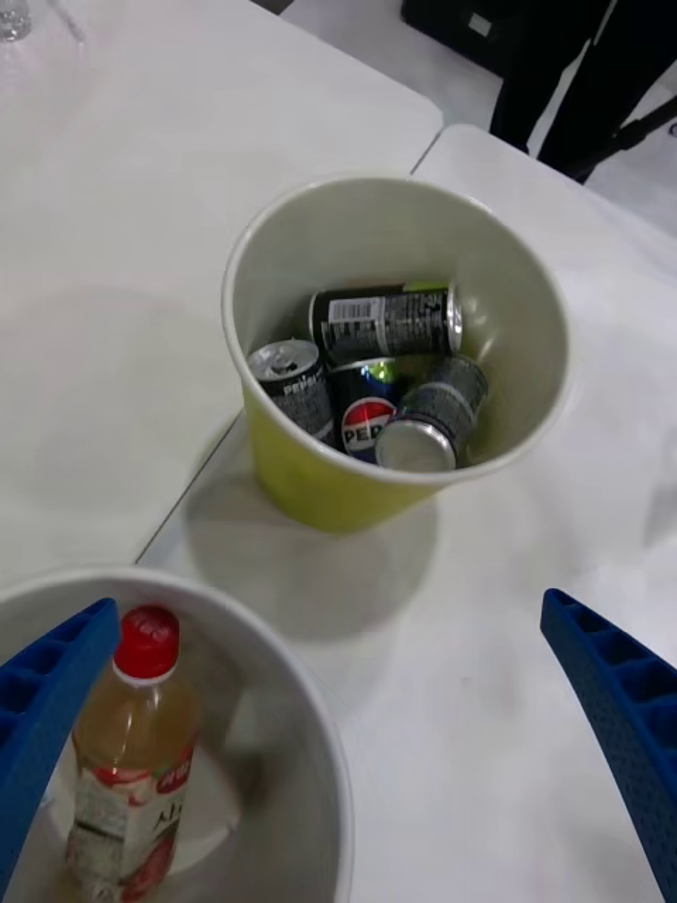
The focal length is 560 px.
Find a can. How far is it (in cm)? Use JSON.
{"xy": [430, 416], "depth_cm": 34.5}
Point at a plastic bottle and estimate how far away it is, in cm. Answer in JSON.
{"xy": [126, 756], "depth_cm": 28.3}
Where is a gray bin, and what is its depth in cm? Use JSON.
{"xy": [302, 732], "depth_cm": 25.5}
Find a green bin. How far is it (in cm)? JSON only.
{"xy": [302, 480], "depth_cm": 35.5}
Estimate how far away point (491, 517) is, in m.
0.53
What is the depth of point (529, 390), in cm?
35.4
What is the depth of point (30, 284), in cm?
53.0
